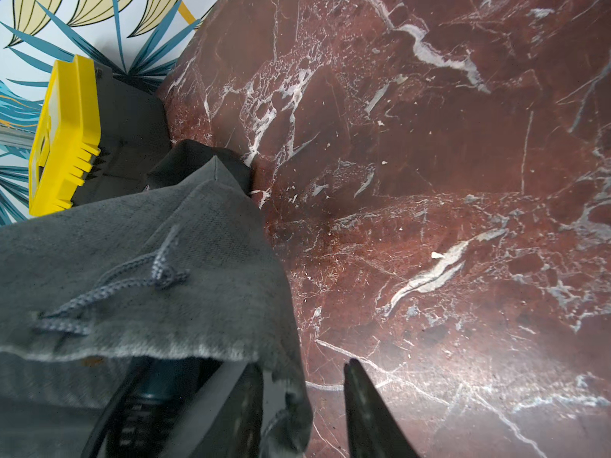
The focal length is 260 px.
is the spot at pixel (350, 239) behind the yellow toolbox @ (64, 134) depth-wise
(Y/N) N
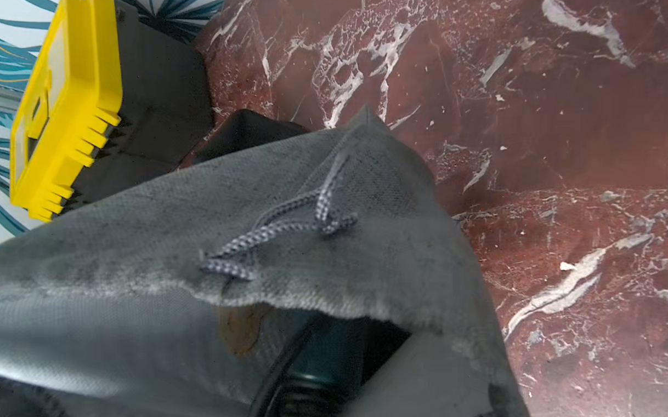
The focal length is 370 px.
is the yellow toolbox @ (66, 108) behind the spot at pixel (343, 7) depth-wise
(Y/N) Y
